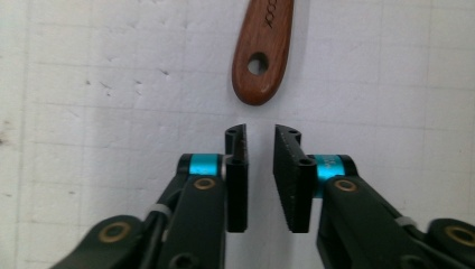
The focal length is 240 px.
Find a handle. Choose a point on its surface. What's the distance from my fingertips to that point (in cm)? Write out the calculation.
Where the fingertips would meet: pixel (258, 150), depth ~ 11.4 cm
Handle: pixel (259, 63), depth ~ 11.7 cm
Forward = object depth - fingertip depth = 11.7 - 11.4 = 0.3 cm
Right of the fingertips ~ 0.1 cm
Down from the fingertips ~ -4.2 cm
Straight-line distance = sqrt(forward**2 + right**2 + down**2) = sqrt(0.3**2 + 0.1**2 + (-4.2)**2) = 4.2 cm
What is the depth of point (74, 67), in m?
0.119
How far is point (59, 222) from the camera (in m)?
0.120
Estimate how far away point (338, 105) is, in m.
0.118
